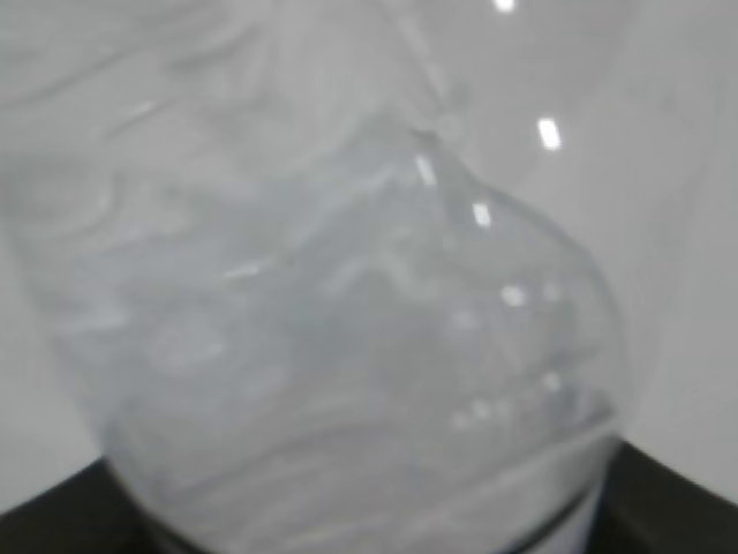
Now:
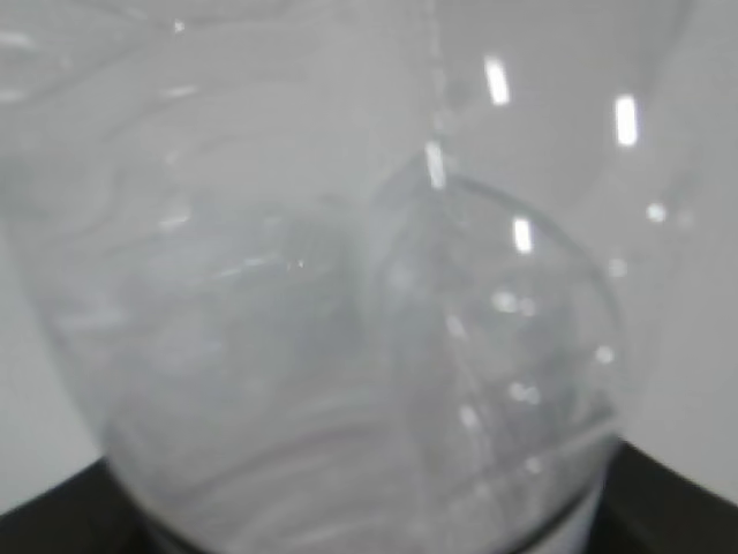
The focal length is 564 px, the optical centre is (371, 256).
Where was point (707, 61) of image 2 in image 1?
out of view
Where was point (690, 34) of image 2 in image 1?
out of view
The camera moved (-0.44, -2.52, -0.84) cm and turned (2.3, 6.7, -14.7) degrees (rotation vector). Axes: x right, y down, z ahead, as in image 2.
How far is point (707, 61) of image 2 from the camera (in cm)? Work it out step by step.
In image 1: out of view, so can't triangulate
Depth ≈ 28.9 cm
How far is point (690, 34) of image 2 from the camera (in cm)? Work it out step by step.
In image 1: out of view, so can't triangulate
Depth ≈ 29.9 cm
